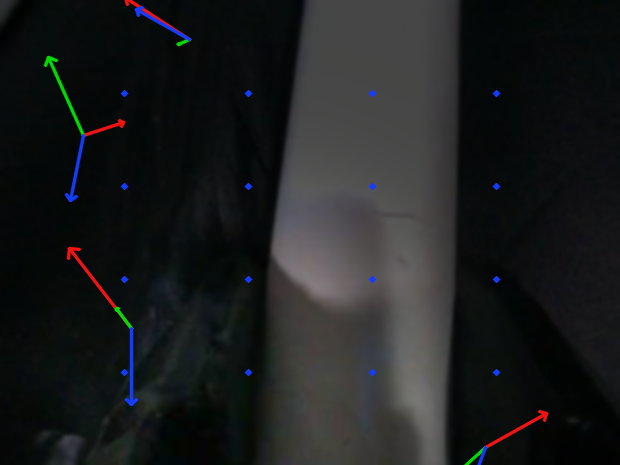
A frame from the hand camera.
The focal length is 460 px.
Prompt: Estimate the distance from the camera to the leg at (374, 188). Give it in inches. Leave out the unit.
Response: 3.6

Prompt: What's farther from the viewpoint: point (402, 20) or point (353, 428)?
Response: point (402, 20)

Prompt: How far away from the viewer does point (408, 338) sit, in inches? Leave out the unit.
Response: 3.3

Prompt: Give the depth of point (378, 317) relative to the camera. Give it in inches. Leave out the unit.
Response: 3.3

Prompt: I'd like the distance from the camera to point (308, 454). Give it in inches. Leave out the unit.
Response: 3.2

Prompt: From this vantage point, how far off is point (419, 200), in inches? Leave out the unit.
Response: 3.6

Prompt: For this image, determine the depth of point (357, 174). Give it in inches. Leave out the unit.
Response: 3.6

